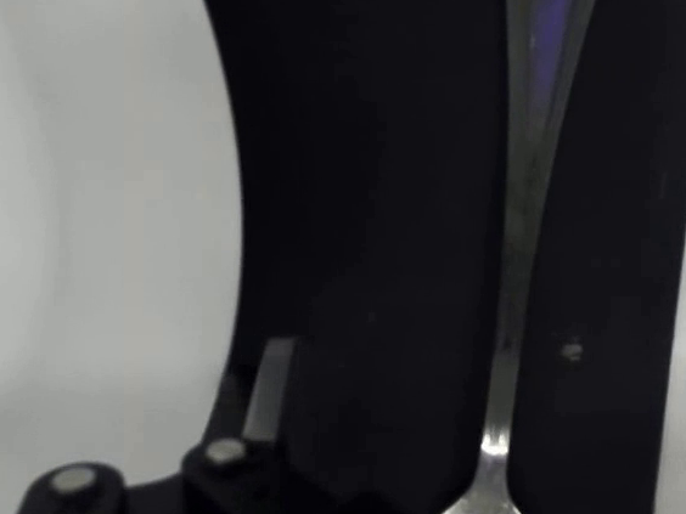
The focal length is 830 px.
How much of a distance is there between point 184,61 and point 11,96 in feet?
0.132

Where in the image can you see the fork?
[527, 205]

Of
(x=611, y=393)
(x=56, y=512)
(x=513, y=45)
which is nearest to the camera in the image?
(x=56, y=512)

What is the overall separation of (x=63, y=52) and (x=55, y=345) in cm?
6.2

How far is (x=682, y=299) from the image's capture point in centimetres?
16.5

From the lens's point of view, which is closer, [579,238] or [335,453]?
[579,238]

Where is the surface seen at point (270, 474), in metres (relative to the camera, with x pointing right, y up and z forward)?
(-0.009, -0.029, 0.110)

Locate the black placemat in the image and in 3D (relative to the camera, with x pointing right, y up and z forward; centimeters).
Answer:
(378,195), at (0.7, 1.2, 16.5)

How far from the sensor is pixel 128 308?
169mm

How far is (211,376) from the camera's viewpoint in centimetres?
16.6

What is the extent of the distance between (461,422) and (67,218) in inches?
3.63

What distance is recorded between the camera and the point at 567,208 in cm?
16.1

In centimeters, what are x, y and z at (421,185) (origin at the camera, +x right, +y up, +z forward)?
(1.5, 1.4, 16.3)

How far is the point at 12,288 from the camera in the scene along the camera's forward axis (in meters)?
0.176

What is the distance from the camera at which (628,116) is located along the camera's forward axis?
0.154 meters

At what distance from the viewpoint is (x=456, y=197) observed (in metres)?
0.163

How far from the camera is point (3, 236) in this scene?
172 mm

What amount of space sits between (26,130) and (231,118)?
45 millimetres
